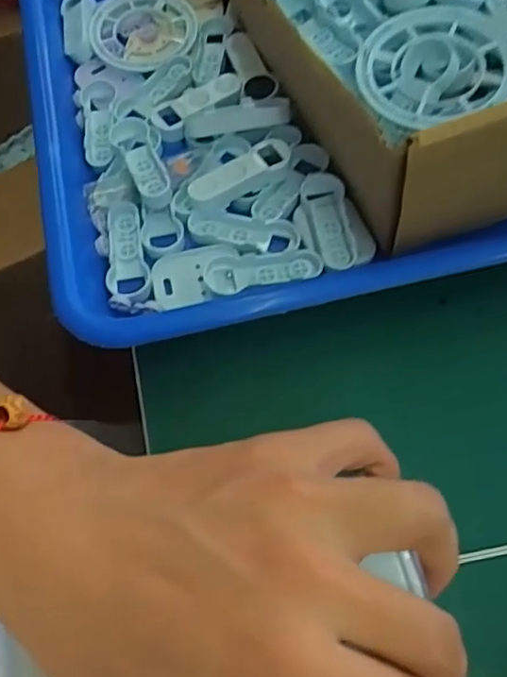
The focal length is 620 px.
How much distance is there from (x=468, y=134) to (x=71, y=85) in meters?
0.215

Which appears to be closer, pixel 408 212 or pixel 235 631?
pixel 235 631

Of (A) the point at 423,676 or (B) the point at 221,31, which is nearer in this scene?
(A) the point at 423,676

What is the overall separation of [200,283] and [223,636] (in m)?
0.161

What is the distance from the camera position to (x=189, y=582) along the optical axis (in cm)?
14.6

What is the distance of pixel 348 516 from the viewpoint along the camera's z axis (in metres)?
0.160

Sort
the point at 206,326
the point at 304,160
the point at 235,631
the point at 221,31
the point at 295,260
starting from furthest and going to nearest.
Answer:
the point at 221,31 → the point at 304,160 → the point at 295,260 → the point at 206,326 → the point at 235,631

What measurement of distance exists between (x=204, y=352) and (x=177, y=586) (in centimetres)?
11.5

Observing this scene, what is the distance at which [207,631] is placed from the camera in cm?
14.0

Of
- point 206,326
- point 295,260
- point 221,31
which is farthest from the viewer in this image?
point 221,31

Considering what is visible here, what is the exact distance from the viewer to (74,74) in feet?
1.066

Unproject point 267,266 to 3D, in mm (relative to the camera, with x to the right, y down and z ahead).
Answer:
(6, -31, 267)

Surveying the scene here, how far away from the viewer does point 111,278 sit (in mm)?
271

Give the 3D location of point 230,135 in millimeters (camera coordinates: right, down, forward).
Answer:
(-11, -96, 295)

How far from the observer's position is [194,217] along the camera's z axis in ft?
0.922

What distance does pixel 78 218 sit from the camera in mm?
278

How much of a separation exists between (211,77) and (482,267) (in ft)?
0.549

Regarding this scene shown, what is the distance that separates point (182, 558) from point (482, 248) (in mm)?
169

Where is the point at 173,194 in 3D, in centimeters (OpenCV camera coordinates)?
(-3.7, -6.5, 28.2)

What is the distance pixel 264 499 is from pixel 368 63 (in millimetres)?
164

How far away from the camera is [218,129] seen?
0.292 metres

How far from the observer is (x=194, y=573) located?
5.78 inches

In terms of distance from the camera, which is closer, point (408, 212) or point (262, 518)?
point (262, 518)
